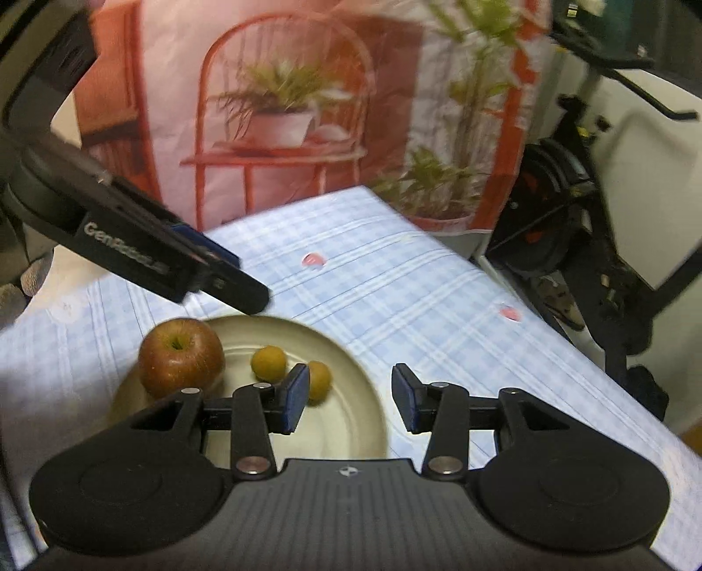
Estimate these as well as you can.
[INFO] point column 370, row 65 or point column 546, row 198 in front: Point column 370, row 65.
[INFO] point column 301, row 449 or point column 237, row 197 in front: Point column 301, row 449.
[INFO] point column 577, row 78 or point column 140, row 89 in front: Point column 140, row 89.
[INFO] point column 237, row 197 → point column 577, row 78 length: 131 centimeters.
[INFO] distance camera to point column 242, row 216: 81 centimeters.
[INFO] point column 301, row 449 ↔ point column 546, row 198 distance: 101 centimeters.
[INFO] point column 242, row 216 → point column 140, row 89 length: 43 centimeters.
